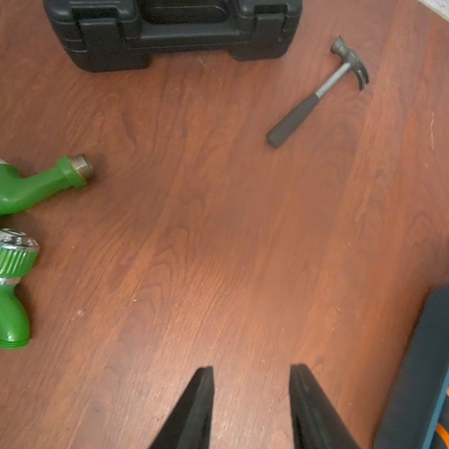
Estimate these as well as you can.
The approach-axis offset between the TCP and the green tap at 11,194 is 14 centimeters.
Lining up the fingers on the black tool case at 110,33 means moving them 13 centimeters to the left and 13 centimeters up.
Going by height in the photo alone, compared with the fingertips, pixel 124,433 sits lower.
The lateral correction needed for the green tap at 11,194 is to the left.
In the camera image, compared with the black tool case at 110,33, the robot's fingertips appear lower.
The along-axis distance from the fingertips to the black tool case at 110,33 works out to 21 centimeters.
